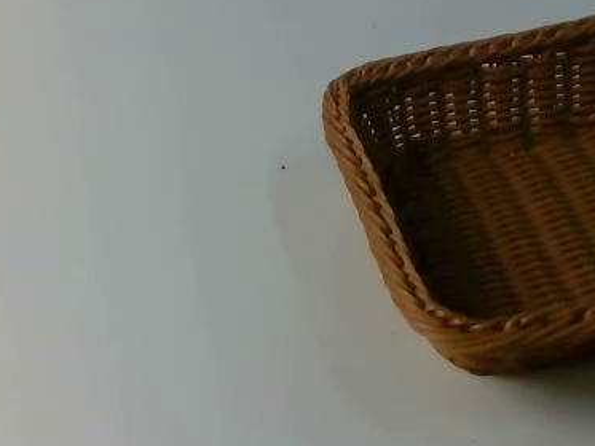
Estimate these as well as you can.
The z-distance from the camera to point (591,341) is 43.2 centimetres.
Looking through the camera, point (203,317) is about 49.8 centimetres away.
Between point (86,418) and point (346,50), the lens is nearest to point (86,418).
